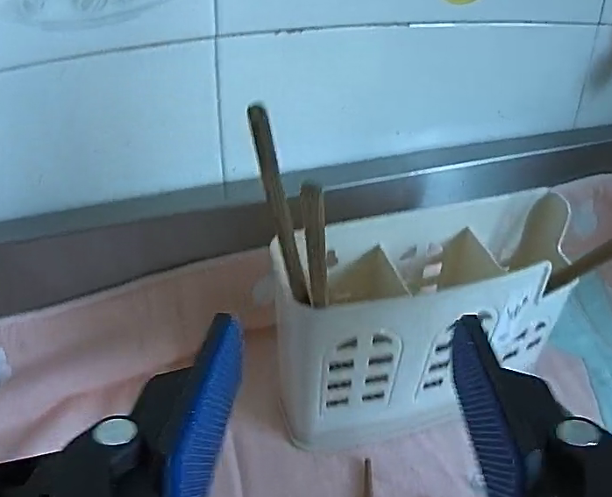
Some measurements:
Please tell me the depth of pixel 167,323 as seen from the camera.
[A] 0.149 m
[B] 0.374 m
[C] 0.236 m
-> B
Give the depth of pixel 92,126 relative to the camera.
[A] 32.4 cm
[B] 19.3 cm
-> A
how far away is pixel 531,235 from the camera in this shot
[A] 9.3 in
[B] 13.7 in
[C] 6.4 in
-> B
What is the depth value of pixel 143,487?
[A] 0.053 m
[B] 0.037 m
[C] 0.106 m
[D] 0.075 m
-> D
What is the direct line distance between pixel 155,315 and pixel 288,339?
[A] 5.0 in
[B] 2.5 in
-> A
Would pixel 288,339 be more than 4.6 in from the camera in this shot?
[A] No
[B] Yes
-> B
